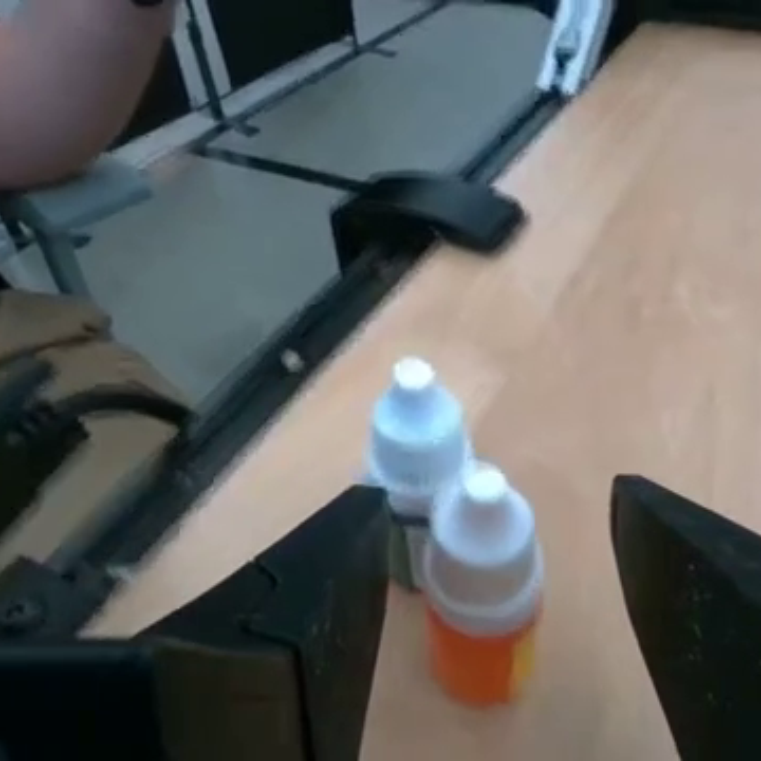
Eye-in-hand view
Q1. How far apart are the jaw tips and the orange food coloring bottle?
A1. About 2.0 centimetres

